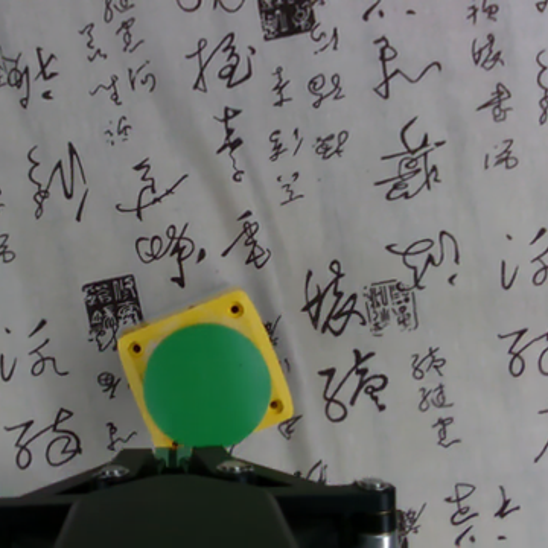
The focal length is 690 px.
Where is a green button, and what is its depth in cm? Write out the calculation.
Pixel: (207, 375)
Edge pixels: (143, 385), (270, 385)
Size in the image = 270 − 143 = 127 px
Real size ≈ 5.9 cm
Depth = focal length × real size ÷ size in the image = 690 × 5.9 ÷ 127 = 32.1 cm
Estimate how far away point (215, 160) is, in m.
0.40
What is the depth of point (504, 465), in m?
0.40
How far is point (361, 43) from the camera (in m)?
0.39
